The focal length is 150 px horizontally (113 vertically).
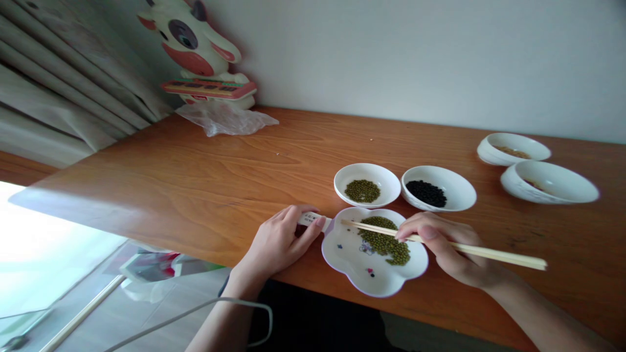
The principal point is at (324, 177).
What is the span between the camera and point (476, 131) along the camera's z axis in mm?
469

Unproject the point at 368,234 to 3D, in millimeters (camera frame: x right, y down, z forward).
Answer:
(74, 129, 257)

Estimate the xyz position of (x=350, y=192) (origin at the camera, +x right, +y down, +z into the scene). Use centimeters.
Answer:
(5.3, 4.2, 31.0)

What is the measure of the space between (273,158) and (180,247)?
27.8cm

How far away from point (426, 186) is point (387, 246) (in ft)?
0.586

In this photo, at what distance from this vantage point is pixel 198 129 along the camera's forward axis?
48.6cm

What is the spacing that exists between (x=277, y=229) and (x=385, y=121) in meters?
0.519

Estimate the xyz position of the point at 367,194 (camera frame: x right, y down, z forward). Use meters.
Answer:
(0.085, 0.047, 0.307)

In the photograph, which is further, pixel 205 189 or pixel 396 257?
pixel 205 189

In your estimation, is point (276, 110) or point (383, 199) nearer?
point (383, 199)

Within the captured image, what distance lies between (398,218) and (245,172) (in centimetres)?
34.4

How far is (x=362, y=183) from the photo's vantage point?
1.052 ft

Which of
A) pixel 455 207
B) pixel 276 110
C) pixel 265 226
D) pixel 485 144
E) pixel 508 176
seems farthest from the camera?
pixel 276 110

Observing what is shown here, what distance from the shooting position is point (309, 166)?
36.8cm

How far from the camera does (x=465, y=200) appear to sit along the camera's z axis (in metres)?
0.255

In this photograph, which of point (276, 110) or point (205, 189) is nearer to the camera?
point (205, 189)

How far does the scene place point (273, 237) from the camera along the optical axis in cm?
20.8

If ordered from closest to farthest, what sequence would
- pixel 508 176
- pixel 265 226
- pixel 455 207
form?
pixel 265 226
pixel 455 207
pixel 508 176

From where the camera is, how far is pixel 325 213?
0.290 m

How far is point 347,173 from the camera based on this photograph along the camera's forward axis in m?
0.304

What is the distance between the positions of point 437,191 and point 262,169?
15.15 inches

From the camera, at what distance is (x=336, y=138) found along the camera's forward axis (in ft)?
1.436

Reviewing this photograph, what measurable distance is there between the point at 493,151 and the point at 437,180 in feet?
0.592
